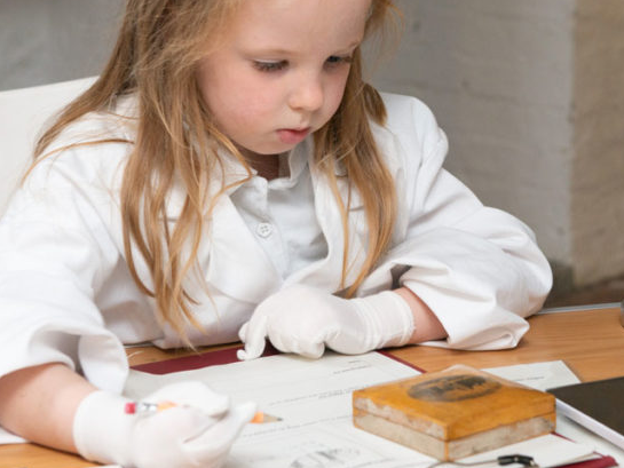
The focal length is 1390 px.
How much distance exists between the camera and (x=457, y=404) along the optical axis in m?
1.00

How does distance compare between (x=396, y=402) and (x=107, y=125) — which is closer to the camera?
(x=396, y=402)

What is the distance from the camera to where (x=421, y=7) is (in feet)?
12.3

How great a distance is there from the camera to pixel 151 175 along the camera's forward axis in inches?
52.3

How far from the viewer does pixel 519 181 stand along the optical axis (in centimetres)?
365

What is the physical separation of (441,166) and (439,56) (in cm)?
227

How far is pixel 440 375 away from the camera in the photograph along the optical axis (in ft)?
3.52

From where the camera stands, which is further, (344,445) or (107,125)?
(107,125)

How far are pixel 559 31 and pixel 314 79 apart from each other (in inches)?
90.7

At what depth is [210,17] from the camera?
50.8 inches

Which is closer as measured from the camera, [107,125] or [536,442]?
[536,442]

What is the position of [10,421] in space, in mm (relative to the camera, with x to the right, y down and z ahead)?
(-227, 142, 1073)

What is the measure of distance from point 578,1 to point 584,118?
305 millimetres

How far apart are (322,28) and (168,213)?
23 cm

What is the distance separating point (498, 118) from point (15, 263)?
8.50 feet

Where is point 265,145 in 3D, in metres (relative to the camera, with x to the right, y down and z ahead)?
(-0.05, -0.09, 1.34)

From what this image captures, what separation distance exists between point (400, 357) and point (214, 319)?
19cm

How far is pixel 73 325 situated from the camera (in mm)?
1100

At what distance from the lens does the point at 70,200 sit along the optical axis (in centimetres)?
128

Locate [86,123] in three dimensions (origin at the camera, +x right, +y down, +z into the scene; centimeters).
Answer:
(-22, -11, 139)

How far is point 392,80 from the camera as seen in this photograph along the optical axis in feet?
12.7
